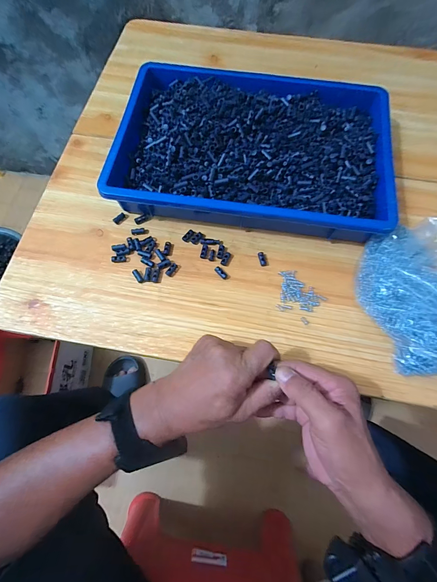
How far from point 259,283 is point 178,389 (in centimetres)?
17.1

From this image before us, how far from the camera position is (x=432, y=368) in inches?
12.43

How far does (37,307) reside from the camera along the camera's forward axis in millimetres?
373

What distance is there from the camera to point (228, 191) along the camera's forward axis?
1.242 feet

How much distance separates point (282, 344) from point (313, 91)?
0.375 metres

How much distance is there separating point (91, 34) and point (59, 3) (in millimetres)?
67

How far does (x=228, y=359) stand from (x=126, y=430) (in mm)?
119

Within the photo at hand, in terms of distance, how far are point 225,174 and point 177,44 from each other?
0.392 m

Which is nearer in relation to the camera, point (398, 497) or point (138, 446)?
point (398, 497)

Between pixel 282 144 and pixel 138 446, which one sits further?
pixel 282 144

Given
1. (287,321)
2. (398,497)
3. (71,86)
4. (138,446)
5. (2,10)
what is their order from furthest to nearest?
(71,86) > (2,10) > (287,321) > (138,446) > (398,497)

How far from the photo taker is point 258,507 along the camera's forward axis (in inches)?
28.73

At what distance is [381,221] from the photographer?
0.349 metres

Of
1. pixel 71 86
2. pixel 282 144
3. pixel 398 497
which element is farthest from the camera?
pixel 71 86

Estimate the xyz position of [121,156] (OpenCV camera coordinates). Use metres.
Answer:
(-0.128, -0.178, 0.385)

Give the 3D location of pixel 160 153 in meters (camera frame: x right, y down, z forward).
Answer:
(-0.078, -0.183, 0.388)

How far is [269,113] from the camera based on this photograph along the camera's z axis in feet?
1.352

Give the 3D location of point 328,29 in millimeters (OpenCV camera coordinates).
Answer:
(208, -497, 552)

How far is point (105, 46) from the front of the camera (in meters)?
0.645

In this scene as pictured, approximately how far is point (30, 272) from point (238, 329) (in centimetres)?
28.3

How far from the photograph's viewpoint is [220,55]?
549 millimetres

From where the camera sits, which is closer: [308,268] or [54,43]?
[308,268]

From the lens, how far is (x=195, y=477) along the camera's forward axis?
764mm
